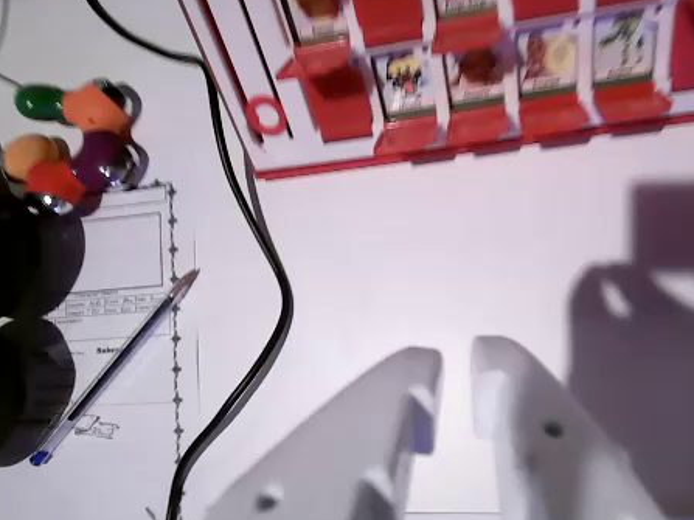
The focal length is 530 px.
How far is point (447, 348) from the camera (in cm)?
25.8
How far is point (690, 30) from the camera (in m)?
0.22
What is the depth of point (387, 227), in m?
0.27
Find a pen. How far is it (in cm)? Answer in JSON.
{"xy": [58, 432], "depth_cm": 30.0}
